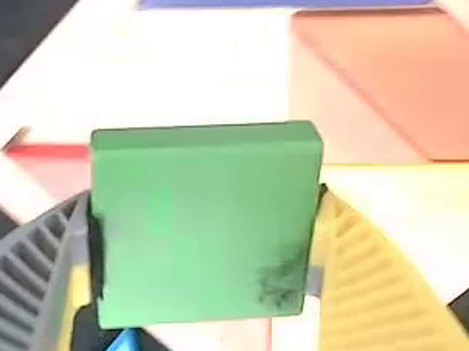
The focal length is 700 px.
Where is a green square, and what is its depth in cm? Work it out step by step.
Pixel: (205, 210)
Edges: (99, 229), (313, 219)
Apparent size = √((313 - 99)² + (229 - 219)²) = 214 px
Physical size ≈ 3.6 cm
Depth = focal length × physical size / apparent size = 700 × 3.6 / 214 = 11.8 cm
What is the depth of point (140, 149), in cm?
11.1
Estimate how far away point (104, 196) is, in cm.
11.5
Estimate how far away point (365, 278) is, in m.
0.104
